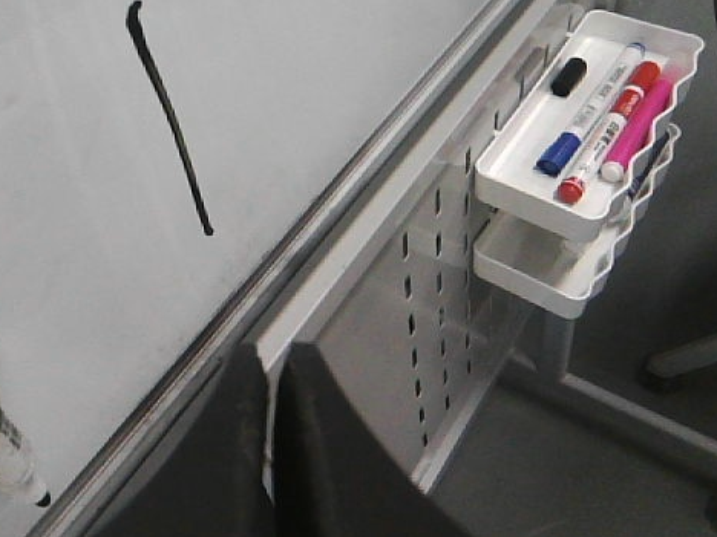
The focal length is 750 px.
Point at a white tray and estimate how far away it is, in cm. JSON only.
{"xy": [510, 184], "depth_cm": 49.0}
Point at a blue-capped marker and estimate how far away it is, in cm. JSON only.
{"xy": [558, 153], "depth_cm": 51.0}
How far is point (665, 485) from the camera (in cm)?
99.9
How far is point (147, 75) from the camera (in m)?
0.220
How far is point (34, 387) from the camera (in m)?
0.226
